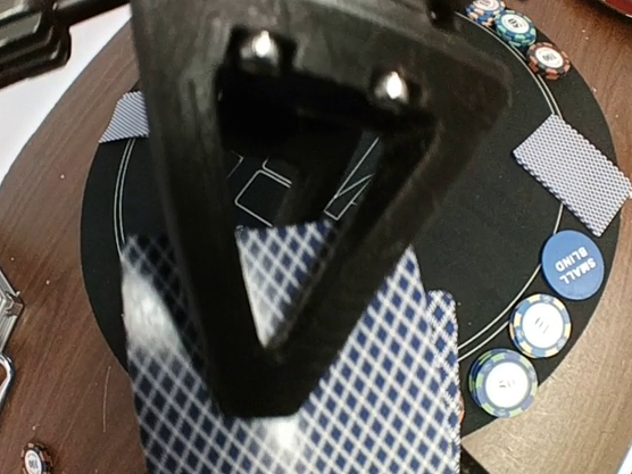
**If you measured from the camera, how much farther would the chip stacks at column 504, row 382 be than the surface at column 258, row 340? Round it. Tell me briefly.**
by 13 cm

**How far is the round black poker mat at column 484, row 200 away from the blue SMALL BLIND button at column 572, row 265? Round it. Tell me briefly.**
approx 8 cm

**So how far away from us is the blue SMALL BLIND button at column 572, row 265 in this picture? Round it. Tell me briefly.**
About 22 cm.

**Which one is less deep in the scene, the surface at column 458, row 152 or the round black poker mat at column 484, row 200? Tell me briefly.**
The closer one is the surface at column 458, row 152.

